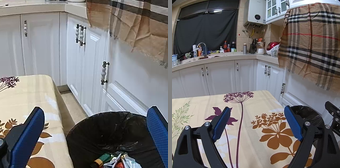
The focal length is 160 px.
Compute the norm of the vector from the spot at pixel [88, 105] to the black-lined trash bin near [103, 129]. 59.4 centimetres
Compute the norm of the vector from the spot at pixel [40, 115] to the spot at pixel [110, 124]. 39.0 centimetres
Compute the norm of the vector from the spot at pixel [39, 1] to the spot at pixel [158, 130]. 166.2 centimetres
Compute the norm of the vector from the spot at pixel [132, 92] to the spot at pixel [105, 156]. 28.1 centimetres
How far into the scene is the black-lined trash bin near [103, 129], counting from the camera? 47.0 centimetres
